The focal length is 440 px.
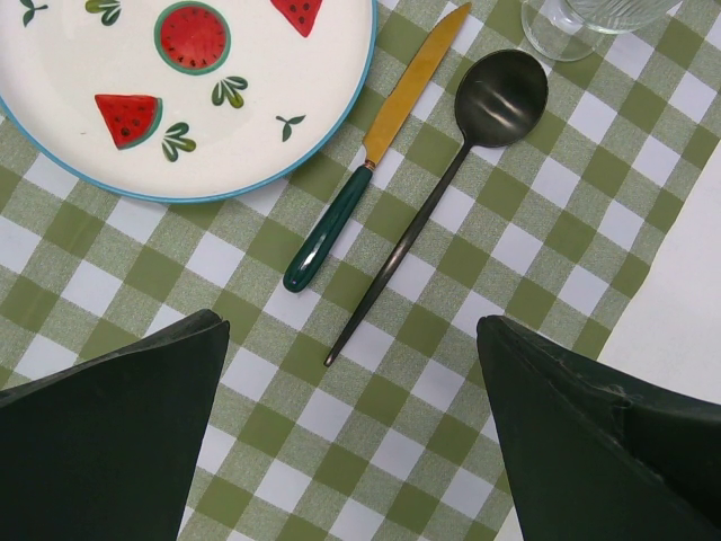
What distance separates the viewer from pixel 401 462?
0.863 feet

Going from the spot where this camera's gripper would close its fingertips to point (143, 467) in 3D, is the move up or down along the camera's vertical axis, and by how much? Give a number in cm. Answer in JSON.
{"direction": "down", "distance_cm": 2.4}

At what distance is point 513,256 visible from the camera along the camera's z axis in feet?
0.879

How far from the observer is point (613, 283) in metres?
0.274

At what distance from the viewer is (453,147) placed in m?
0.263

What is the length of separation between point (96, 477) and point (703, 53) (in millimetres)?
375

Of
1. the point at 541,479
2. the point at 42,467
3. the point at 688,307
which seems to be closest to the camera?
the point at 42,467

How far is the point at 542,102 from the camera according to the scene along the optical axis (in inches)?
9.66

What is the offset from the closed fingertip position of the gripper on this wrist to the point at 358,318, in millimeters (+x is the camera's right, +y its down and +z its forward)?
(3, 11, 106)

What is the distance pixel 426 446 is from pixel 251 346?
120mm

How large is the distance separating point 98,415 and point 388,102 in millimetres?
226

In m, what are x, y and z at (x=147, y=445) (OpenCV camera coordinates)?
(-0.046, 0.039, 0.095)

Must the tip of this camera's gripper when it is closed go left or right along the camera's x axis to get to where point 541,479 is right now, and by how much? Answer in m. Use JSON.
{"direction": "right", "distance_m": 0.044}

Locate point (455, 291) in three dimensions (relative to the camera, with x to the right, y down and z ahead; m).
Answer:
(0.059, 0.015, 0.265)

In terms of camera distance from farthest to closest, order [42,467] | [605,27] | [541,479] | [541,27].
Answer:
[541,27], [605,27], [541,479], [42,467]

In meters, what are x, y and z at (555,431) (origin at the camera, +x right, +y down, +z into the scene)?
(0.042, 0.034, 0.092)

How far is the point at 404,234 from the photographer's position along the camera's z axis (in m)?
0.256

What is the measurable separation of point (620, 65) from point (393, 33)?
5.65 inches

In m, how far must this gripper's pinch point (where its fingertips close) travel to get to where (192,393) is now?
0.054

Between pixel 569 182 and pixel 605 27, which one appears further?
pixel 569 182

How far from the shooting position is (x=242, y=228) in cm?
25.2

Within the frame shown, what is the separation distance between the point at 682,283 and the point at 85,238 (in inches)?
14.24

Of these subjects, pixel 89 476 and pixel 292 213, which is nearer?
pixel 89 476

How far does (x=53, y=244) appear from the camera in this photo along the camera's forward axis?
0.242 metres

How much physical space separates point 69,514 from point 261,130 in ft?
0.684

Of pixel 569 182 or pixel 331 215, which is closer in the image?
pixel 331 215

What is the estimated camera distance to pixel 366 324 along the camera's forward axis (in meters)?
0.260
